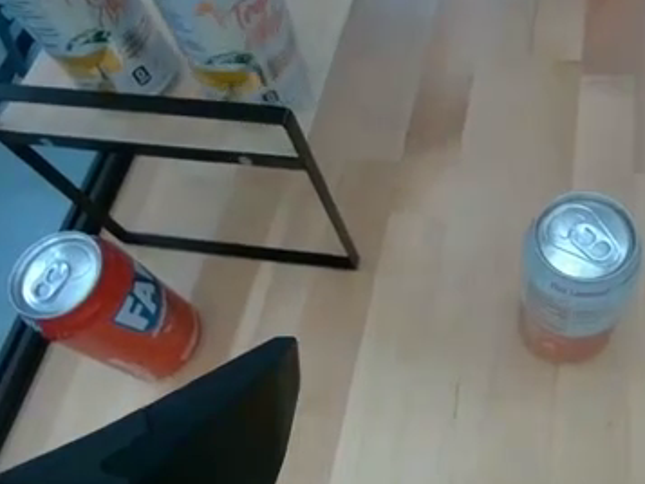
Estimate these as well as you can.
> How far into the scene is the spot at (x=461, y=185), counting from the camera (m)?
0.462 m
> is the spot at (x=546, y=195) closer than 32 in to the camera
yes
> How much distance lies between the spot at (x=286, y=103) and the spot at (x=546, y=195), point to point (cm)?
22.9 cm
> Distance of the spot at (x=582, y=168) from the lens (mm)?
441 mm
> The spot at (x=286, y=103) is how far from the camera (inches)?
12.6 in
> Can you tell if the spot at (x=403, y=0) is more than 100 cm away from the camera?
no
